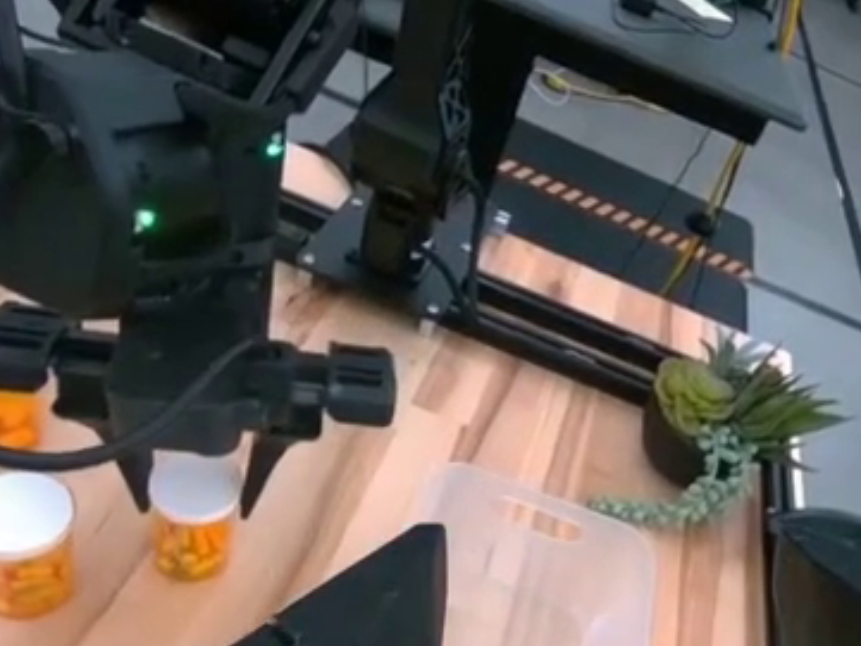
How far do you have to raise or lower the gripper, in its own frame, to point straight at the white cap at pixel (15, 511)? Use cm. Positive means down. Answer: 10.7
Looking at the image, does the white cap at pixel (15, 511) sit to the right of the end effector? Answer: no
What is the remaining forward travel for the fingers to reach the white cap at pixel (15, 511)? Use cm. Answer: 22.0
